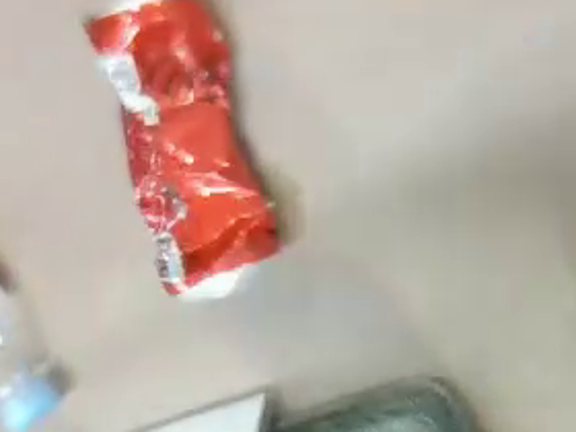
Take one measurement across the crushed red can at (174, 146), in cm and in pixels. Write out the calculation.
Real size ≈ 4.5 cm
Endpoints: (128, 160), (233, 129)
Apparent size = √((233 - 128)² + (160 - 129)²) = 109 px
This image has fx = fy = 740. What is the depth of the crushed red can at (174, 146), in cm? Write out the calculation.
Depth = focal length × real size / apparent size = 740 × 4.5 / 109 = 30.6 cm
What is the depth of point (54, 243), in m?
0.374
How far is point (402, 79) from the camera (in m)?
0.300
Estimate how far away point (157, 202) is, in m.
0.301
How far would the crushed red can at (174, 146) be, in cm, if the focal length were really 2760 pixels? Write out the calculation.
Depth = focal length × real size / apparent size = 2760 × 4.5 / 109 = 113.9 cm
